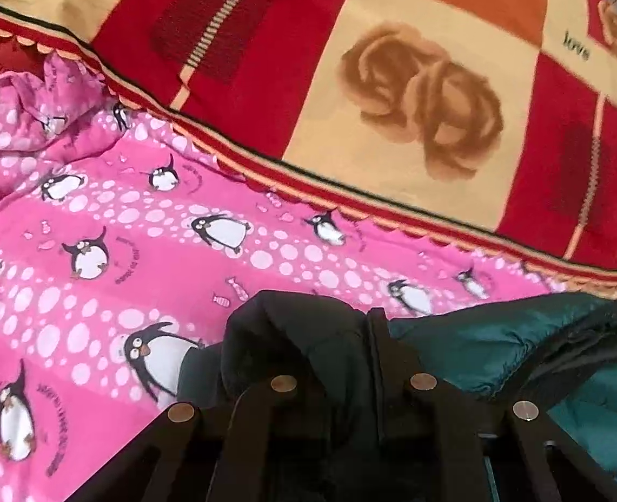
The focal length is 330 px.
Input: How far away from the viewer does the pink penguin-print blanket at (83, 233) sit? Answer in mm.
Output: 237 mm
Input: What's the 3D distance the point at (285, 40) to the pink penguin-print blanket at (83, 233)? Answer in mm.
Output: 289 mm
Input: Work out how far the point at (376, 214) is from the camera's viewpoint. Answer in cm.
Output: 36.4 cm
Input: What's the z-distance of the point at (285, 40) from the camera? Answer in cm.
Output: 32.6 cm
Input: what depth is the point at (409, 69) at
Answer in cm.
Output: 32.8 cm
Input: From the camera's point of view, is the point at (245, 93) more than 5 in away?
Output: yes
